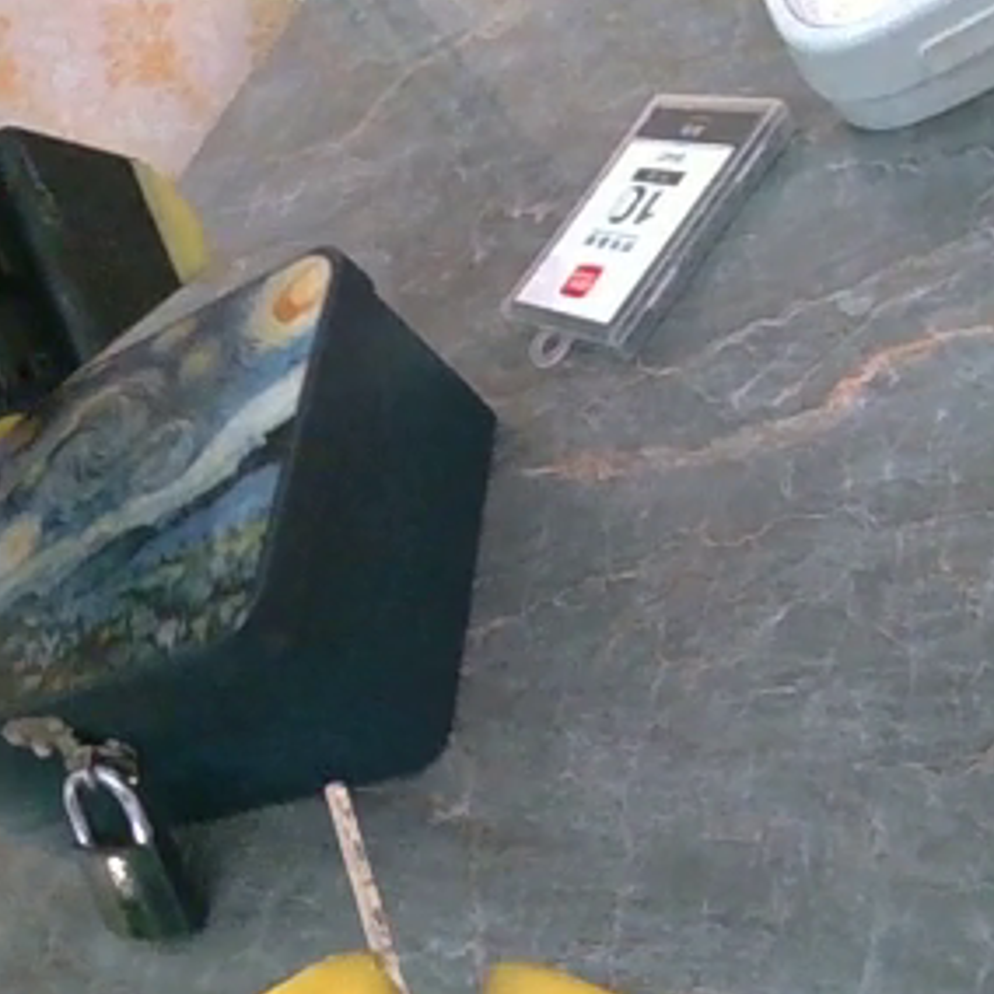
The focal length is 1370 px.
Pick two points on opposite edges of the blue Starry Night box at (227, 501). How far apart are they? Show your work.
Real size ≈ 13.9 cm
Opposite edges: (137, 756), (316, 255)
Size in the image = √((316 − 137)² + (756 − 255)²) = 532 px
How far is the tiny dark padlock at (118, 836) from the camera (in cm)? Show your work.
Real size ≈ 5.2 cm
Opposite edges: (83, 766), (169, 938)
Size in the image = √((169 − 83)² + (938 − 766)²) = 192 px
Depth = focal length × real size ÷ size in the image = 1370 × 5.2 ÷ 192 = 37.1 cm
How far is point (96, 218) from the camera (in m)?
0.335
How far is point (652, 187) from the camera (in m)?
0.410
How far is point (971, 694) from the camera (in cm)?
26.7
